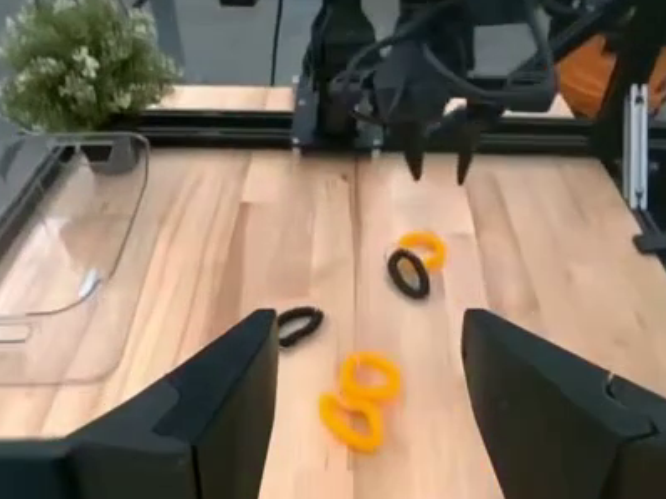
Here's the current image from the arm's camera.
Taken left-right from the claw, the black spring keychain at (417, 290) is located 8.3cm right.
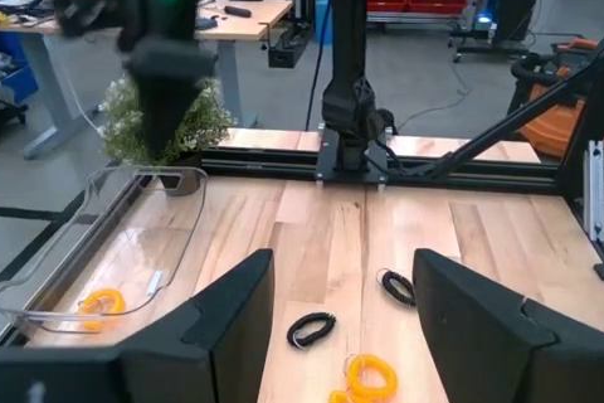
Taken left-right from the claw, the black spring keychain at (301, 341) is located 2.0cm left.
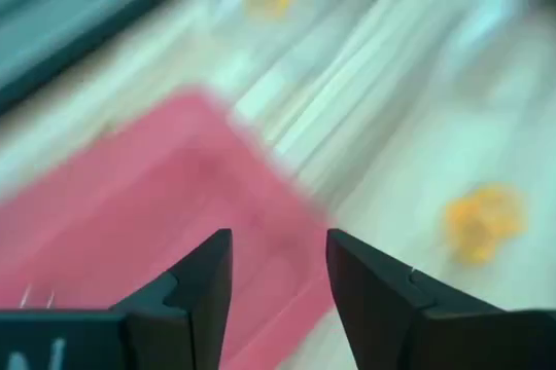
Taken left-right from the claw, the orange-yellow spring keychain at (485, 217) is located 21.5cm right.
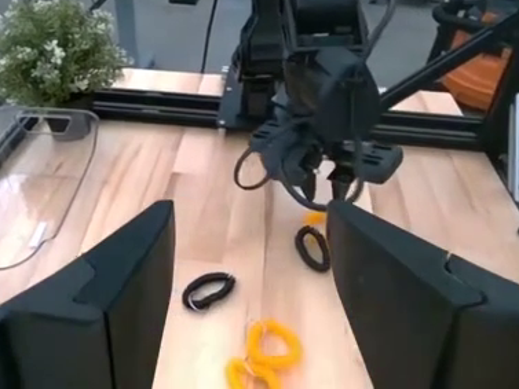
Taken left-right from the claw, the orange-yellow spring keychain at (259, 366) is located 3.2cm right.
